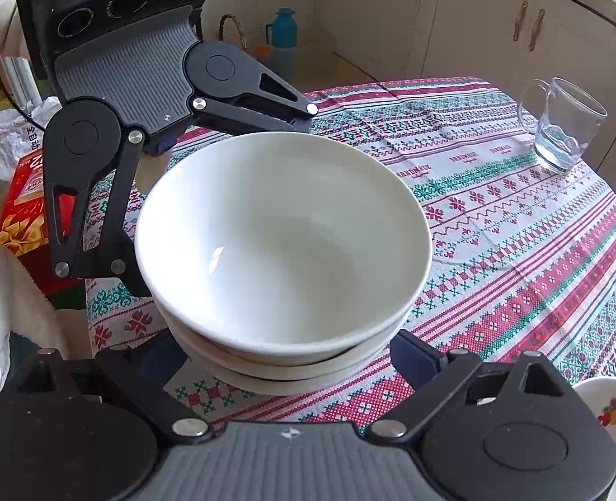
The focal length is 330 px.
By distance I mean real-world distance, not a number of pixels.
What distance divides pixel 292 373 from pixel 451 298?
153 millimetres

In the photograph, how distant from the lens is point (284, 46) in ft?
4.70

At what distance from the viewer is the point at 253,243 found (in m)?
0.15

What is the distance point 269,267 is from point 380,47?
1490mm

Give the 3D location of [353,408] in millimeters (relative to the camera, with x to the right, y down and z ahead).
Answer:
(25, 84, 164)

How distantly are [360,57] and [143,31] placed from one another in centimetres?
157.4

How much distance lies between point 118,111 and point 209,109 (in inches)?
1.94

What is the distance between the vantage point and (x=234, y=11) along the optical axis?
136.1 centimetres

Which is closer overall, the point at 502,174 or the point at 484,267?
the point at 484,267

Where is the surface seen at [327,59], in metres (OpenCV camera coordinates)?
(0.115, -0.998, 1.567)

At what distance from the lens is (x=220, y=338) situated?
83 mm

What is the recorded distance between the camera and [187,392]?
0.536 feet

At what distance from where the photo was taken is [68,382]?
0.06 m

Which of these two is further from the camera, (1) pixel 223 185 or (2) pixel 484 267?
(2) pixel 484 267

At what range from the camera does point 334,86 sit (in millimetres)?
1539

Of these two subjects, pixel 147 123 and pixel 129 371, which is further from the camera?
pixel 147 123

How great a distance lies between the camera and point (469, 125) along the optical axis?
36.0 centimetres
